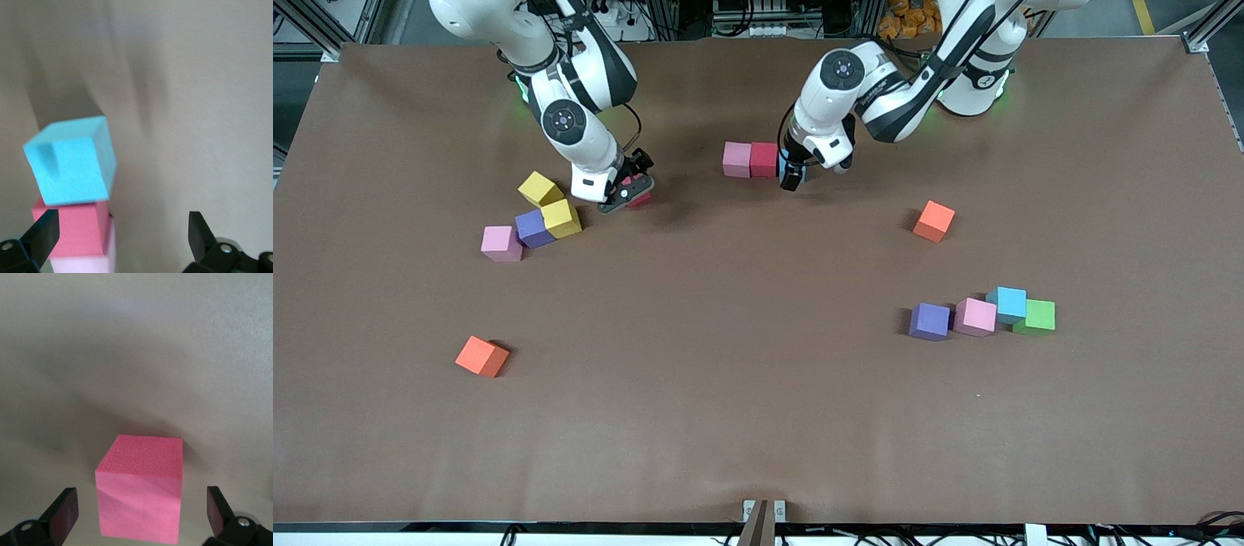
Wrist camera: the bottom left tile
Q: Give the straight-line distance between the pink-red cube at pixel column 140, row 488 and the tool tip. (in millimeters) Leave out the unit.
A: 18
